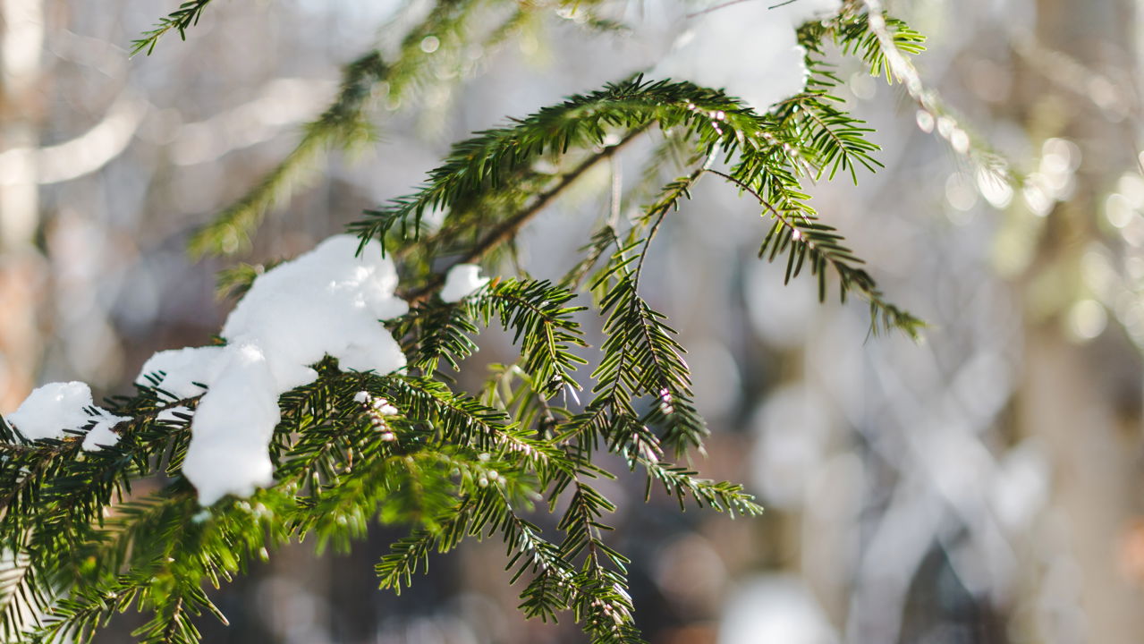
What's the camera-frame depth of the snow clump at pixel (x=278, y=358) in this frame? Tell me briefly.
Maybe 0.275 metres.
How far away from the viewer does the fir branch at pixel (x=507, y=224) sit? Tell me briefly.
Somewhere near 0.367 metres.
